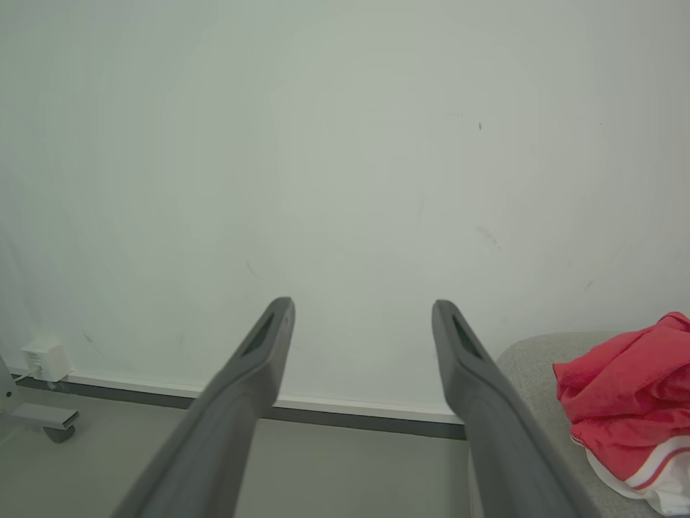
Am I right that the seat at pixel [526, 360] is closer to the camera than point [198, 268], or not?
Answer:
Yep.
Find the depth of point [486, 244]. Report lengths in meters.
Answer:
~0.550m.
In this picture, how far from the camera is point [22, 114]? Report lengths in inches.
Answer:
~27.3in.
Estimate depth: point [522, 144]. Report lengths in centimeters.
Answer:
~49.4cm.
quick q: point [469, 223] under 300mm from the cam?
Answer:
Nope.
